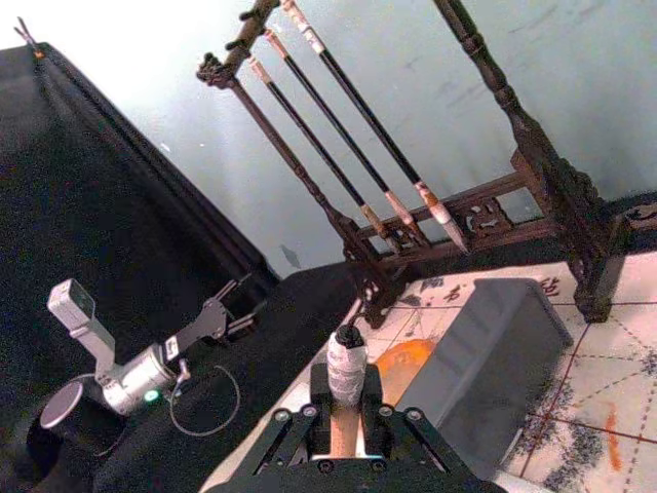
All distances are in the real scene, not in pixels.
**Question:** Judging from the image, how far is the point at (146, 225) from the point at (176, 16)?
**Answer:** Straight line: 0.536 m.

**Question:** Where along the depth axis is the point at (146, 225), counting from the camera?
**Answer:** Somewhere near 1.014 m.

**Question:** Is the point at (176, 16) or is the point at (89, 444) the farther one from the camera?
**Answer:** Probably the point at (176, 16).

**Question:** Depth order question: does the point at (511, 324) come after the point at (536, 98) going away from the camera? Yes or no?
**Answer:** No.

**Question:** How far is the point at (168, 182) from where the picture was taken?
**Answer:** 1.045 m or so.

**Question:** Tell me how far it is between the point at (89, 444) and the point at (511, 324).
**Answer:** Straight line: 0.483 m.

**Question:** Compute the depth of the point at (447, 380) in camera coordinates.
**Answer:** Estimated at 0.236 m.

